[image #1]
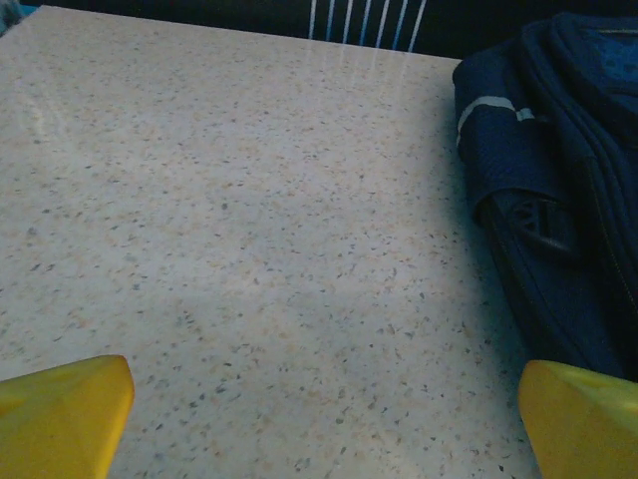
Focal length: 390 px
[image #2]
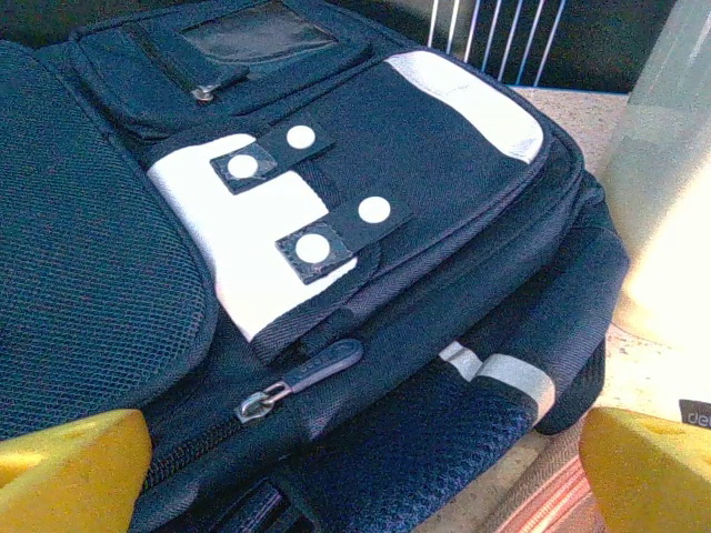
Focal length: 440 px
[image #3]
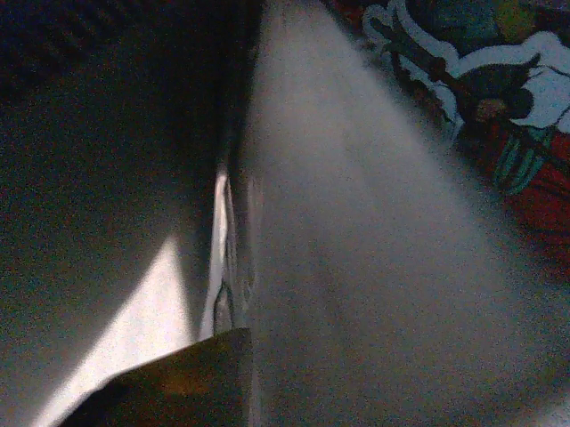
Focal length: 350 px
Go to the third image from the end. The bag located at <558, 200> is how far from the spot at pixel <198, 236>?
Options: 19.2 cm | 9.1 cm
19.2 cm

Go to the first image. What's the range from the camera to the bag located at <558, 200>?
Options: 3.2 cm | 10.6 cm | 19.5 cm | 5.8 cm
19.5 cm

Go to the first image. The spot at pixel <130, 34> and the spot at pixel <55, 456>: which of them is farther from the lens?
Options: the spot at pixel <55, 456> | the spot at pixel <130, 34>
the spot at pixel <130, 34>

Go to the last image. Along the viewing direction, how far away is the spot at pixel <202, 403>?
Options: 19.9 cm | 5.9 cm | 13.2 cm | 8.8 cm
5.9 cm

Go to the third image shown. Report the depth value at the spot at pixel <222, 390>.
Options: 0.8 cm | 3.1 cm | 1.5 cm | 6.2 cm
6.2 cm

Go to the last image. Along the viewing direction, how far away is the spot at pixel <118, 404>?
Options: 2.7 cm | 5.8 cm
5.8 cm

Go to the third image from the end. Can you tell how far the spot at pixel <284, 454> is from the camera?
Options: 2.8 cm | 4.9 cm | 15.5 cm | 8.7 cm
15.5 cm

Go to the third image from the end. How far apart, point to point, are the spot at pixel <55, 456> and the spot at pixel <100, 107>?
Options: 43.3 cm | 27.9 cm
27.9 cm

